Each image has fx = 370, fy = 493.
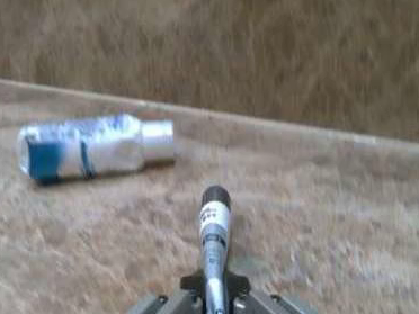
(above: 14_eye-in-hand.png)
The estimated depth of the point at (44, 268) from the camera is twenty-six centimetres.
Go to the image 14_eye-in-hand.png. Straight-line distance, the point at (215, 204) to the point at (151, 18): twenty-two centimetres.
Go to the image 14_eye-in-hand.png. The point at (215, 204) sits twenty-four centimetres from the camera.
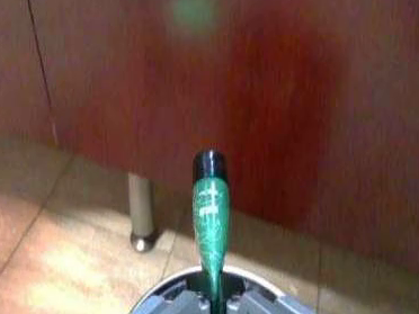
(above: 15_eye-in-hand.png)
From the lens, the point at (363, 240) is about fifty-four centimetres away.
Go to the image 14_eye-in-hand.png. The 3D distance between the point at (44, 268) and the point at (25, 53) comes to thirty-four centimetres.
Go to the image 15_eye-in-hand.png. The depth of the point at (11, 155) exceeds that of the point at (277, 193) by thirty-five centimetres.
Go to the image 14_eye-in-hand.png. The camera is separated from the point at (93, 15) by forty-three centimetres.
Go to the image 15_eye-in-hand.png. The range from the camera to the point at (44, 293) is sixty-nine centimetres.
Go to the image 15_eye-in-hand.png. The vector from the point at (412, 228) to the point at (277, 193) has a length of eighteen centimetres.
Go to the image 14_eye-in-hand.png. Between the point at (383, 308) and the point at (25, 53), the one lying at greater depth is the point at (25, 53).
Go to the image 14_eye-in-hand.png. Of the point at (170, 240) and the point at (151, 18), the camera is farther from the point at (151, 18).
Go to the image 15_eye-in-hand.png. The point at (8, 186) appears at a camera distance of eighty-three centimetres.
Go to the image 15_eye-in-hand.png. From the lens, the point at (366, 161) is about forty-seven centimetres away.
